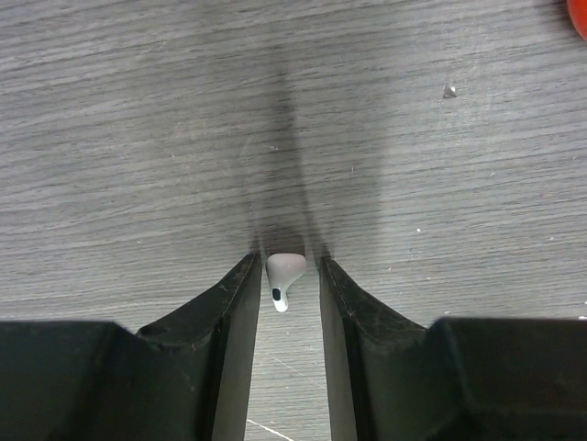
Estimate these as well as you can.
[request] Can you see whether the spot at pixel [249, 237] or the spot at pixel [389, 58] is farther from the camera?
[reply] the spot at pixel [249, 237]
